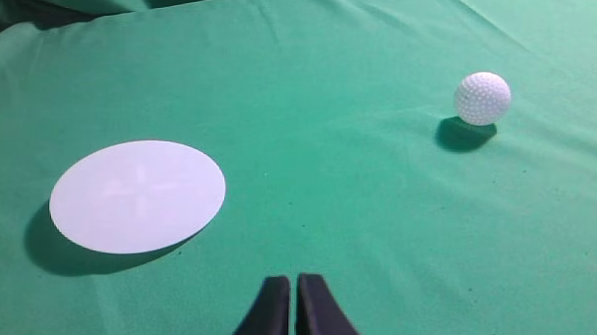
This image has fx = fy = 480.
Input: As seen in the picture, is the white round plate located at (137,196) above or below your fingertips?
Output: In the picture, the white round plate located at (137,196) is above the fingertips.
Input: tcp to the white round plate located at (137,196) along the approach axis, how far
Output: Estimated 21.2 centimetres.
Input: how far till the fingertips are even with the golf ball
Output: The golf ball is 25.1 centimetres ahead.
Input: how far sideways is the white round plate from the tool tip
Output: 10.8 centimetres left, roughly.
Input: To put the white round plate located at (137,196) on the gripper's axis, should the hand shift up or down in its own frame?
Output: Shift down.
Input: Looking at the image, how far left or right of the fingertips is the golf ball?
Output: 13.8 centimetres right, roughly.
